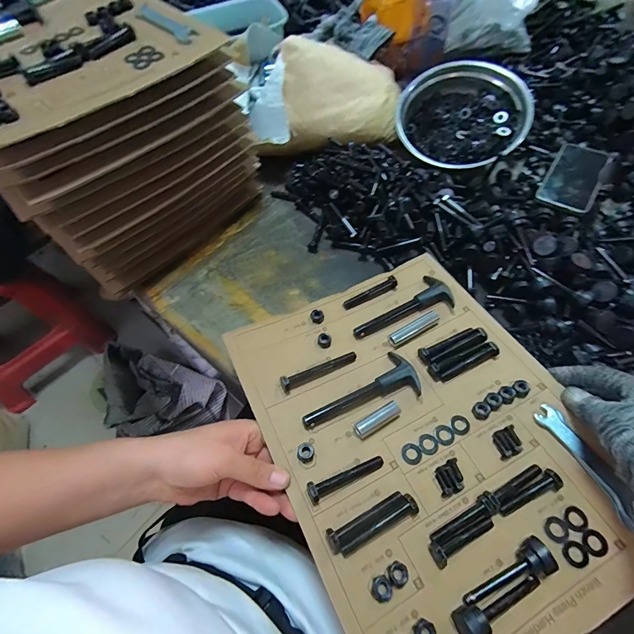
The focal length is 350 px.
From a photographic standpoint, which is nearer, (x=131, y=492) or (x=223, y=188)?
(x=131, y=492)

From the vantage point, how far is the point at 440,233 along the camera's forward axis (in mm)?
513

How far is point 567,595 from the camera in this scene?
278mm

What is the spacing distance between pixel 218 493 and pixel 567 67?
986mm

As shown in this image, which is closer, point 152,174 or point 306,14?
point 152,174

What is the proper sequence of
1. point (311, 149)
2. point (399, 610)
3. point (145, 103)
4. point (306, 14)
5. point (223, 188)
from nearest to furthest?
point (399, 610), point (145, 103), point (223, 188), point (311, 149), point (306, 14)

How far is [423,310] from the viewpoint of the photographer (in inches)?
16.91

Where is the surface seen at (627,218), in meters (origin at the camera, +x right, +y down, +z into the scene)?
(0.476, -0.150, 0.530)

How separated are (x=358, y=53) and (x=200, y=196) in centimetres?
45.0

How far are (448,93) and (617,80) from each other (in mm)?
324

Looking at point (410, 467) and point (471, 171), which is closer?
point (410, 467)

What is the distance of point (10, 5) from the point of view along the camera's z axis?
16.95 inches

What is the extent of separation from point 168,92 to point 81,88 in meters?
0.09

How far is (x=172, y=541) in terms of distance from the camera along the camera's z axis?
0.38 meters

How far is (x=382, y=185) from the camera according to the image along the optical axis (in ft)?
1.83

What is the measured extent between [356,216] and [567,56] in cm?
62.2

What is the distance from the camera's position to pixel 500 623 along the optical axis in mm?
272

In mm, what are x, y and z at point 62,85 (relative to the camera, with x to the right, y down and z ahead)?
(-276, -251, 375)

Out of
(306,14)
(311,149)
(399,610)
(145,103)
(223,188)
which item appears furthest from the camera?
(306,14)

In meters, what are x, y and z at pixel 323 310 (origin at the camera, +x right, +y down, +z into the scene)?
(0.009, -0.009, 0.436)

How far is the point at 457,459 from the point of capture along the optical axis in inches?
13.23

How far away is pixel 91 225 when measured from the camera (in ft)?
1.36

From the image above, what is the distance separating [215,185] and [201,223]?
0.216ft
